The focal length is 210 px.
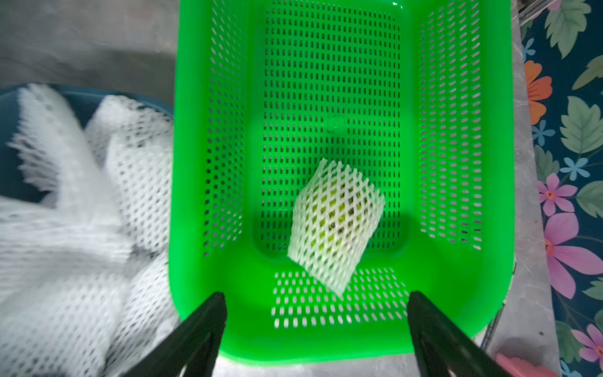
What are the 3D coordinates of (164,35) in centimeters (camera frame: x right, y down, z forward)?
(-17.1, -16.0, 24.3)

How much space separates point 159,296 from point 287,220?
13.5 centimetres

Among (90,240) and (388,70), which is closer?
(90,240)

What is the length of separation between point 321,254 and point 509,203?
163mm

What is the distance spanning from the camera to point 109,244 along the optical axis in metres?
0.167

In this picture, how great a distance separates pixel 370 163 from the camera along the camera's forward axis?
26.0cm

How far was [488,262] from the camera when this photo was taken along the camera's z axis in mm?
184

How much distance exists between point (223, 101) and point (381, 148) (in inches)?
7.20

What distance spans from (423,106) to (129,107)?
0.293 meters

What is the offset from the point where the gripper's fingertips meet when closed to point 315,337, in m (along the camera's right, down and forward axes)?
(0.003, 0.058, 0.065)

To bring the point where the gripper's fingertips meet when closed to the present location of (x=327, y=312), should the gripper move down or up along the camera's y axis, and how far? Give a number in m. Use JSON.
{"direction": "down", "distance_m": 0.052}

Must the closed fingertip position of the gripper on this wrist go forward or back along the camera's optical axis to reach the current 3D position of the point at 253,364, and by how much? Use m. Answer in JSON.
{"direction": "forward", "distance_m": 0.052}

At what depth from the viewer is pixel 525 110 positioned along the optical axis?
0.296m

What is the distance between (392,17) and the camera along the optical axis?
0.881ft

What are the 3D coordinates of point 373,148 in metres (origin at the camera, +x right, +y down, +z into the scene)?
(0.077, -0.041, 0.260)

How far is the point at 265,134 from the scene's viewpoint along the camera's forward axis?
243mm

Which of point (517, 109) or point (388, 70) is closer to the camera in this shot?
point (388, 70)

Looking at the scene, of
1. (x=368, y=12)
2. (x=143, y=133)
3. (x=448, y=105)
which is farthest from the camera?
(x=368, y=12)

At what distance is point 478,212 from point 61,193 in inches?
13.26

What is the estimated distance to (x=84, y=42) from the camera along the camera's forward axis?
0.753ft

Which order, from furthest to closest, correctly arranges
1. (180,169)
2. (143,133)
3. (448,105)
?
(448,105), (143,133), (180,169)

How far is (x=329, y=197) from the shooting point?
190mm

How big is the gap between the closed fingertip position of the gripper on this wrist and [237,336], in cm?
9.2

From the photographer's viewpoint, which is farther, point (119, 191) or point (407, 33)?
point (407, 33)

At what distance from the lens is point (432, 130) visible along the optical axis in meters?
0.241

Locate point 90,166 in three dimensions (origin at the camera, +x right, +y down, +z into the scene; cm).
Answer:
(-16.1, -1.2, 15.3)

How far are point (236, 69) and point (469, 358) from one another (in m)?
0.240
